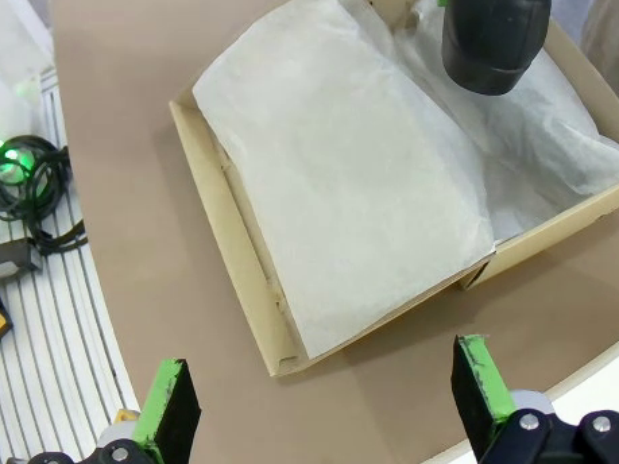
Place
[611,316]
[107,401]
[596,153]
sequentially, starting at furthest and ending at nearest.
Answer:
[107,401] > [611,316] > [596,153]

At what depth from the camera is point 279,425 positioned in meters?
0.44

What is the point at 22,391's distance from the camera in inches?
23.54

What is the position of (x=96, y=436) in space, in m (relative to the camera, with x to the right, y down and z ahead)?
(-0.285, 0.271, 0.569)

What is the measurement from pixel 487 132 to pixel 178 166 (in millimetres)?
358

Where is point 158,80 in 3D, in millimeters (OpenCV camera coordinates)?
(-202, -201, 609)

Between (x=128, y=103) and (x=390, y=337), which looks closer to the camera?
(x=390, y=337)

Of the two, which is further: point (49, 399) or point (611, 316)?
point (49, 399)

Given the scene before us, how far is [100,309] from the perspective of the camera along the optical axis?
0.65 m

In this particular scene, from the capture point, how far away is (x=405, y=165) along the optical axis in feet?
1.34

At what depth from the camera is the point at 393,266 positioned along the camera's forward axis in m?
0.41

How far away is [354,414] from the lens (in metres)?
0.44

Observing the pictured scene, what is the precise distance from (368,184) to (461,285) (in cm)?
13.9

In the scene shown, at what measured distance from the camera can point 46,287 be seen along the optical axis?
2.187ft

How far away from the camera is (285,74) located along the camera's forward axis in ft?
1.59

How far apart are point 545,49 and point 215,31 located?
0.43m

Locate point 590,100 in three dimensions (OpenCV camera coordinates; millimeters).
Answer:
(297, -140, 447)

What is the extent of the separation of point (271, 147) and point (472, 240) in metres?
0.23

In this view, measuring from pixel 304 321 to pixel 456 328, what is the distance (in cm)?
14.9

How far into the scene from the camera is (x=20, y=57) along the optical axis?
65.70 inches

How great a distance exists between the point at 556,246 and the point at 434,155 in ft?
0.64

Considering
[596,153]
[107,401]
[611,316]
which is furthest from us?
[107,401]

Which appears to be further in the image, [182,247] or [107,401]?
[107,401]
